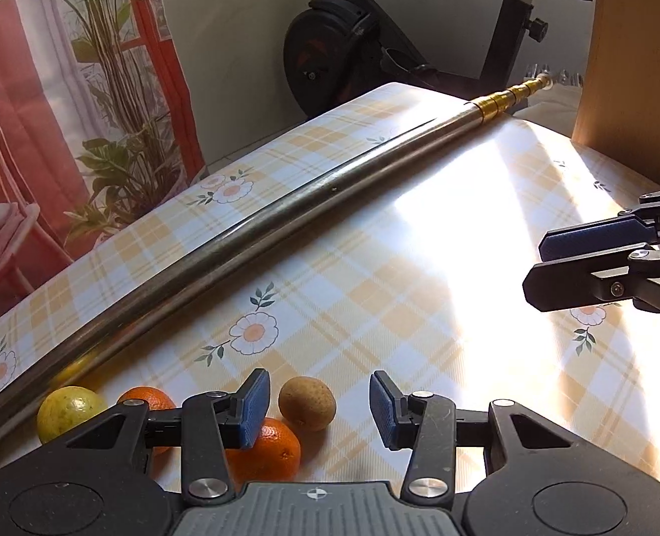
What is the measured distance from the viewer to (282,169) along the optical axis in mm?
352

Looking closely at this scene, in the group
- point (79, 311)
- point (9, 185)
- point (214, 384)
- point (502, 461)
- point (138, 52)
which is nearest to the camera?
point (502, 461)

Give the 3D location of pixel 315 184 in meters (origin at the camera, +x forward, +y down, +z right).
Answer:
(0.274, -0.062, -0.011)

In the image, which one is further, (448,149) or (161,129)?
(161,129)

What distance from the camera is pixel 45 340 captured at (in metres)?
0.231

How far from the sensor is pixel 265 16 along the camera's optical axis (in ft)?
3.741

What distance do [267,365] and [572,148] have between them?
1.312 feet

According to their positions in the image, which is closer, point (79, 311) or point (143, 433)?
point (143, 433)

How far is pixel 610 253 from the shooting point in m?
0.103

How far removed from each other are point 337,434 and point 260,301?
10.2cm

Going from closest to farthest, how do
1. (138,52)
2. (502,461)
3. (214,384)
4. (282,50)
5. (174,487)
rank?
1. (502,461)
2. (174,487)
3. (214,384)
4. (138,52)
5. (282,50)

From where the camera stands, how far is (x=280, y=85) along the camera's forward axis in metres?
1.330

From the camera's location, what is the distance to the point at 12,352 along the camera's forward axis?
0.224m

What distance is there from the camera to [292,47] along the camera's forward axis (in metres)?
1.142

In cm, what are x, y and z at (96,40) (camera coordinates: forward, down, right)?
(50.9, -44.2, -43.6)

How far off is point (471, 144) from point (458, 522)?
373 millimetres

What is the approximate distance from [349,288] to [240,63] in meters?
1.256

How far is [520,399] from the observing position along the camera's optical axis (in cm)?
17.3

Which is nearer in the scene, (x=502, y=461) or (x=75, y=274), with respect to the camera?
(x=502, y=461)

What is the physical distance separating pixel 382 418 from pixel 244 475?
0.234 feet

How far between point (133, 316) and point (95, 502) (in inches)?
7.30

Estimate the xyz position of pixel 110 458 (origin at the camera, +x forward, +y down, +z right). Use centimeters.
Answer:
(6.0, 3.9, -4.5)

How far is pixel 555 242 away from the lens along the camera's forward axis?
0.155m
